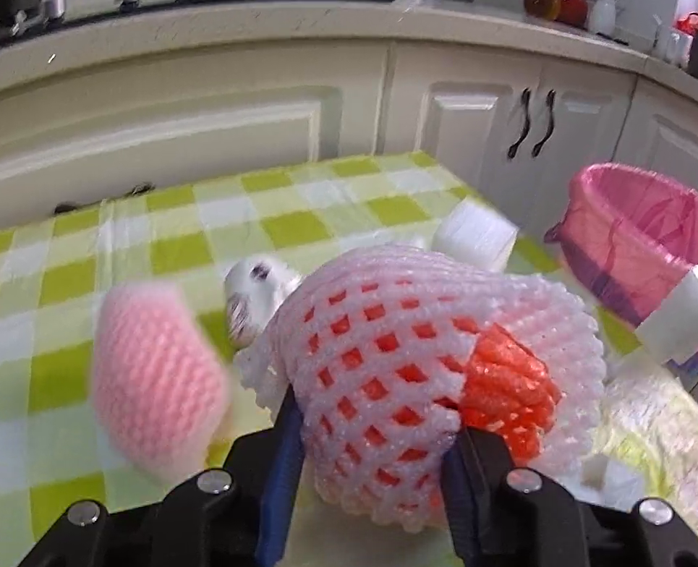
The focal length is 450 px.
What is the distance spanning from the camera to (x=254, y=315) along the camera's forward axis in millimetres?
280

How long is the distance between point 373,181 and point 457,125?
0.213m

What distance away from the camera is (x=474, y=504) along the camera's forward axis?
75mm

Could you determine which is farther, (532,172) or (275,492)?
(532,172)

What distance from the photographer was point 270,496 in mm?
77

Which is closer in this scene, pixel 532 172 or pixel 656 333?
pixel 656 333

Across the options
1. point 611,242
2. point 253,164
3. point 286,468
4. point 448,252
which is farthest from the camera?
point 253,164

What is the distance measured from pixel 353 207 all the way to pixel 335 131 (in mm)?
153

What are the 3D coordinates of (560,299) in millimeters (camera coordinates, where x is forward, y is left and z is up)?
(121, -62, -5)

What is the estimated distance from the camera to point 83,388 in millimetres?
269

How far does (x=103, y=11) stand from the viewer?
39.2 cm

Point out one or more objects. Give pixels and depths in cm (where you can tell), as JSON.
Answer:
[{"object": "pink-and-orange foam fruit net", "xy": [416, 385]}, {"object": "held block", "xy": [697, 312], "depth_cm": 17.1}, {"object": "bin", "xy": [653, 240]}]

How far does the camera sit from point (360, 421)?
0.347 ft

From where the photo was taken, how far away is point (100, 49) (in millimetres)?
348

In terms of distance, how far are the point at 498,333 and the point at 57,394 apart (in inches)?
11.61

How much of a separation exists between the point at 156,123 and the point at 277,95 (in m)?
0.147

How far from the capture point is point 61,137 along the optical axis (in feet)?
1.333

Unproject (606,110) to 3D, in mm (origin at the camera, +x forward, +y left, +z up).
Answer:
(749, -518, 355)
